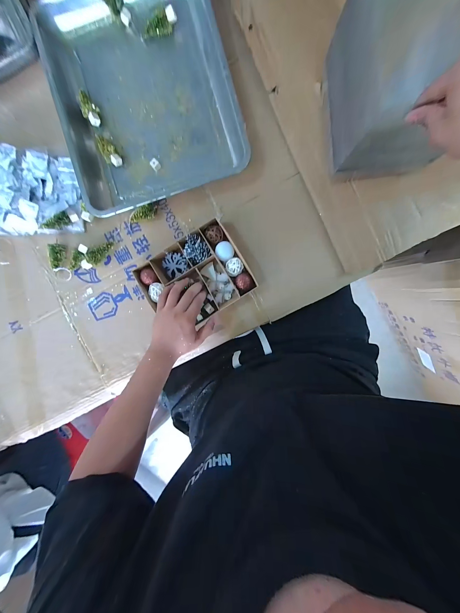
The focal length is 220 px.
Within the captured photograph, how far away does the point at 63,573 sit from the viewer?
215 mm

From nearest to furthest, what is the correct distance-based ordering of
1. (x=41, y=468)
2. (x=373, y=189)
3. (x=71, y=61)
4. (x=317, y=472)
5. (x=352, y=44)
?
(x=317, y=472) → (x=352, y=44) → (x=373, y=189) → (x=71, y=61) → (x=41, y=468)

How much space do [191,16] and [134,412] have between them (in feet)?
2.555

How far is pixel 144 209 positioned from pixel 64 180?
0.201 metres

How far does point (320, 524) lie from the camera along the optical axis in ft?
0.549

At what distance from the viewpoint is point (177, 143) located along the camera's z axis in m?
0.460

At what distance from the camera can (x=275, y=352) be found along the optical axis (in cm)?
46.4

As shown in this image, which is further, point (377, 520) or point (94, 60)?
point (94, 60)

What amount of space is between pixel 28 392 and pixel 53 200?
1.466ft

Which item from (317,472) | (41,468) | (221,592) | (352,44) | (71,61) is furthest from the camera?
(41,468)

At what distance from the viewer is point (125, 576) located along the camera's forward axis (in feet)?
0.622

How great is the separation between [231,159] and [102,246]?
32.6 centimetres

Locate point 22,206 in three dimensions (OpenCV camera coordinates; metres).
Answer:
(-0.435, -0.208, 0.455)

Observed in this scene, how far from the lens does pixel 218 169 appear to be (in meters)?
0.455

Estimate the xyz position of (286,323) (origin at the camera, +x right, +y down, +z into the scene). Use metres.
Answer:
(0.129, 0.038, 0.493)

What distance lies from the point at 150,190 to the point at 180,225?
0.101 metres

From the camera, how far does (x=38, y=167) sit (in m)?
0.461

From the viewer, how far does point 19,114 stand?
18.96 inches

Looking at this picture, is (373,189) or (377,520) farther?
(373,189)

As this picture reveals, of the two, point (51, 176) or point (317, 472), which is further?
point (51, 176)

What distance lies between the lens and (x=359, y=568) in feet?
0.467

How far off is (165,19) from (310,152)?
0.384 m

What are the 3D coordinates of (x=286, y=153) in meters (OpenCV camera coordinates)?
(0.114, -0.309, 0.438)
